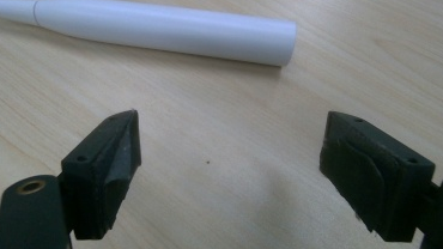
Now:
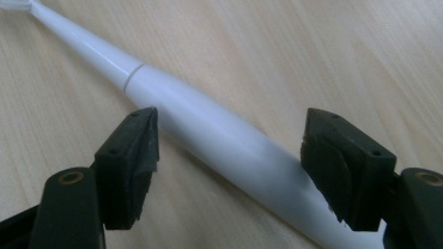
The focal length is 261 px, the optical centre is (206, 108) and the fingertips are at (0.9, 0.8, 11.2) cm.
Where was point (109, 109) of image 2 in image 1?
[37, 49]
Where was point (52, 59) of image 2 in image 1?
out of view
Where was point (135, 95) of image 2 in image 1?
[49, 23]
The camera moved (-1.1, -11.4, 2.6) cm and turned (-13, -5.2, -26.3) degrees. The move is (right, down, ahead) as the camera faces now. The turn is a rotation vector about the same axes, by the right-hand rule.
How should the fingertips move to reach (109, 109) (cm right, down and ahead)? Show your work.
In image 1: (37, 49)
Lens distortion: small
With the camera's turn undone = (37, 49) rotated by (13, 5.2, 26.3) degrees = (111, -82)
Shift in y = -82 - 109 = -191 px
Pixels from centre = -82 - 108 = -190 px
Depth = (focal length * move down - pixels from centre * move ahead) / shift = (261 * (-11.4) - (-190) * 2.6) / (-191) = (-2975.4 - (-494)) / (-191) = -2481.4 / (-191) = 13.0 cm
Right of the camera = (x - centre x) * depth / focal length = (109 - 206) * 13.0 / 261 = -4.8 cm
Down from the camera = (y - centre y) * depth / focal length = (109 - 108) * 13.0 / 261 = 0.0 cm
Offset = (right, down, depth) - fingertips = (-4.8, 0.0, 13.0) - (0.9, 0.8, 11.2) = (-5.7, -0.8, 1.8) cm
Between the fingers? no
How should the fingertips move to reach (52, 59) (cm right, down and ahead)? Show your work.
In image 1: out of view, so can't triangulate
Estimated depth ~ 12.9 cm
Right of the camera = (x - centre x) * depth / focal length = (52 - 206) * 12.9 / 261 = -7.6 cm
Down from the camera = (y - centre y) * depth / focal length = (59 - 108) * 12.9 / 261 = -2.4 cm
Offset = (right, down, depth) - fingertips = (-7.6, -2.4, 12.9) - (0.9, 0.8, 11.2) = (-8.5, -3.2, 1.7) cm
Between the fingers? no
